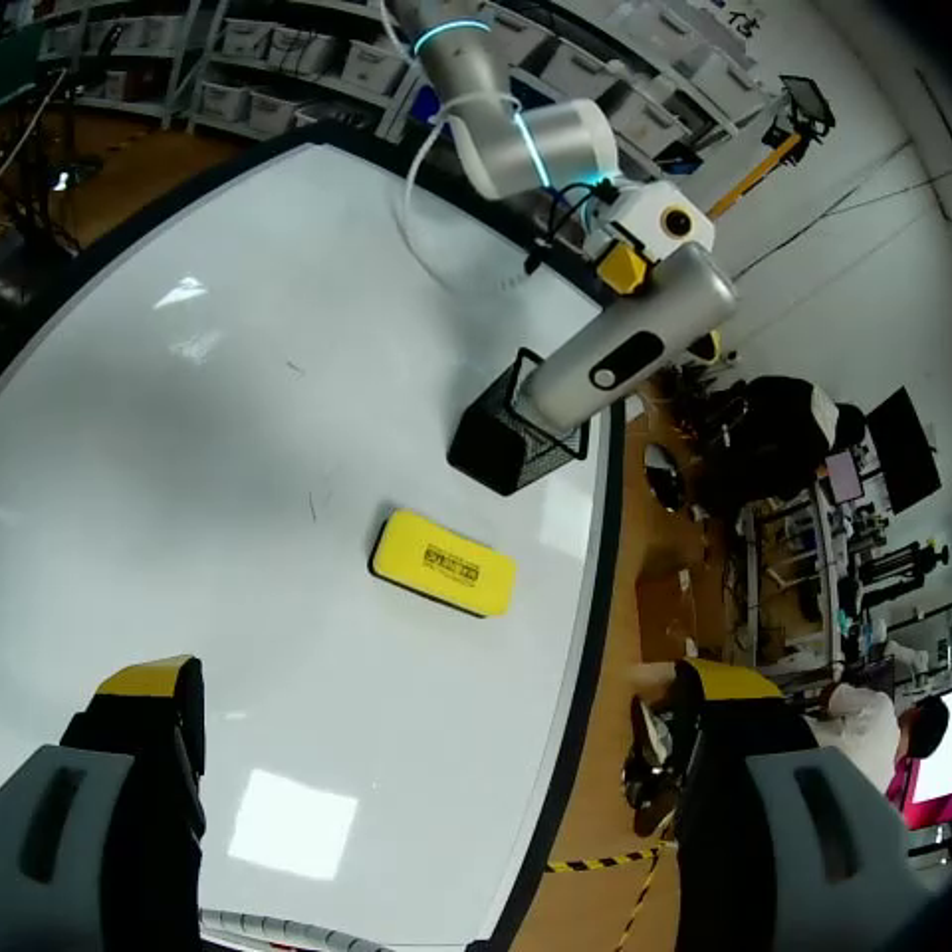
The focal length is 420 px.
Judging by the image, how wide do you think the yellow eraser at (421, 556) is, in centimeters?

5.1 centimeters

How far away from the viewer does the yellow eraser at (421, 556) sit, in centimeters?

29.6 centimeters

